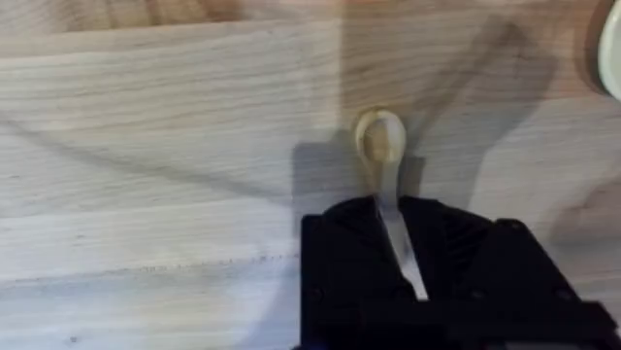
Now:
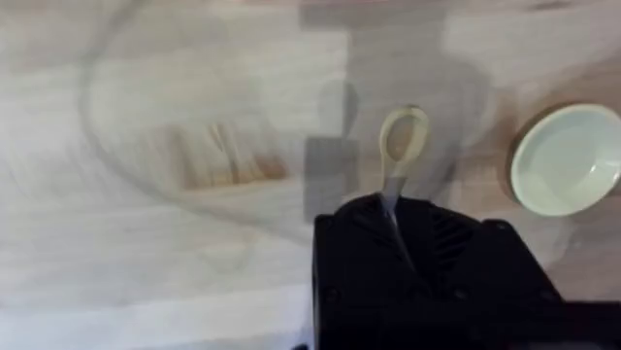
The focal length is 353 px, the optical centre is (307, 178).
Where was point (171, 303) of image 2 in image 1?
[70, 222]
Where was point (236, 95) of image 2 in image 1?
out of view
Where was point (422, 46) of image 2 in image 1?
out of view
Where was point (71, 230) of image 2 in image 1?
out of view
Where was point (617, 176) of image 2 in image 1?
out of view
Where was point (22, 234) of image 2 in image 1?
out of view
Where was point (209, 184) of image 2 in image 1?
[105, 21]
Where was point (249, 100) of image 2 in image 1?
out of view
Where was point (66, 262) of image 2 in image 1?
out of view
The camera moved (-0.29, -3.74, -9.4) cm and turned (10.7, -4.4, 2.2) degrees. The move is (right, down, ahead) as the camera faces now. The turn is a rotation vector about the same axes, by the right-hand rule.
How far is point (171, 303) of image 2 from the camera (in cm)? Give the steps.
Match in image 1: (70, 222)
Lens distortion: small
With the camera's turn undone = (70, 222) rotated by (-10.7, 4.4, -2.2) degrees = (101, 296)
Disparity in x = 101 - 171 = -70 px
Pixels from centre = 101 - 307 = -206 px
Depth = (focal length × move right - pixels from centre × move ahead) / disparity = (353 × (-0.29) - (-206) × (-9.4)) / (-70) = (-102.37 - 1936.4) / (-70) = -2038.77 / (-70) = 29.1 cm
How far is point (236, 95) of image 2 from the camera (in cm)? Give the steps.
Match in image 1: out of view, so can't triangulate
Depth by eye ≈ 23.5 cm
